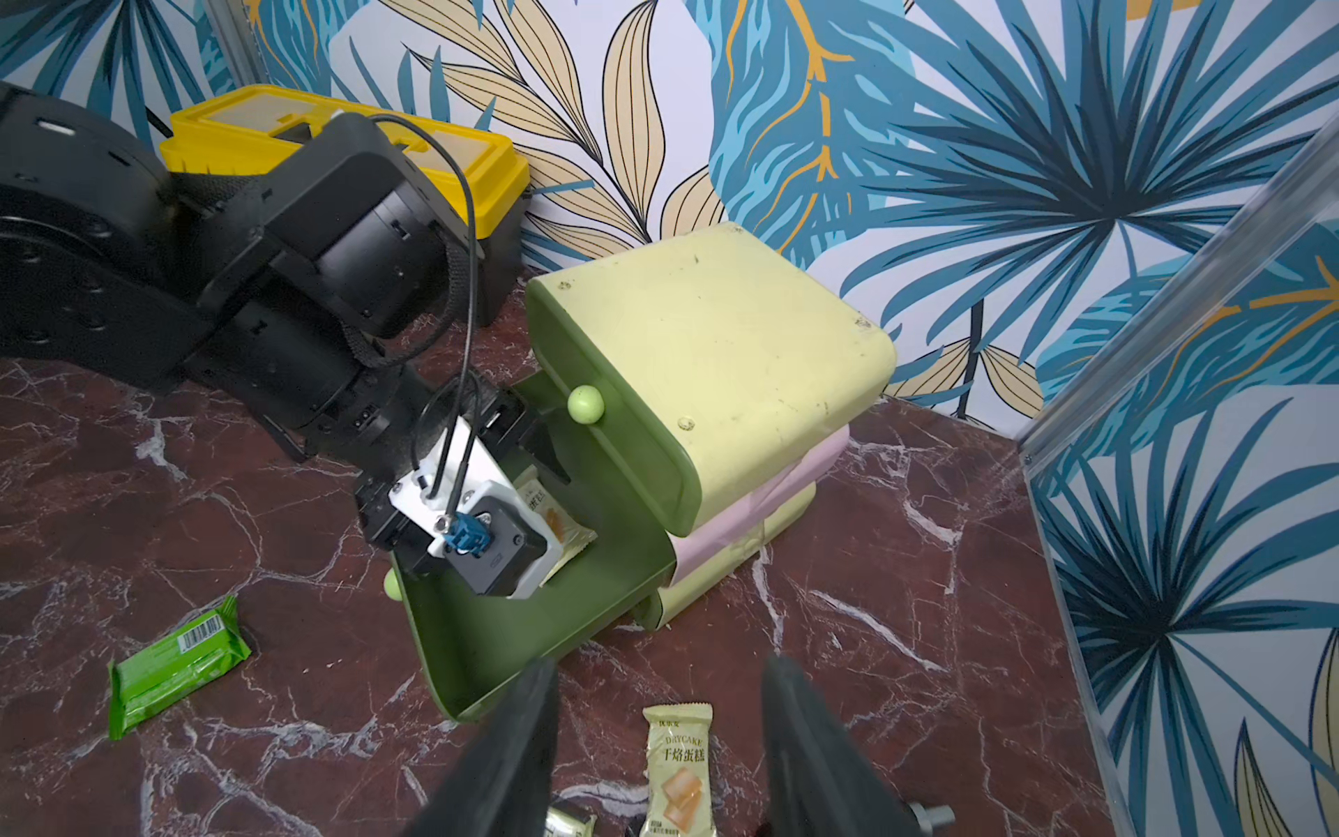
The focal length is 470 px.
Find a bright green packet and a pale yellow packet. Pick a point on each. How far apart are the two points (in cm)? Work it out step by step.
Bright green packet: at (197, 655), depth ≈ 33.5 cm
Pale yellow packet: at (681, 725), depth ≈ 35.4 cm
Gap in the image plane ≈ 35.1 cm
Depth gap = 35.4 - 33.5 = 1.9 cm
Total distance = sqrt(gap in the image plane^2 + depth gap^2) = sqrt(35.1^2 + 1.9^2) = 35.2 cm
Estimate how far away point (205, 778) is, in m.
0.307
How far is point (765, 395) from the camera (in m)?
0.281
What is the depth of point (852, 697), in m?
0.399
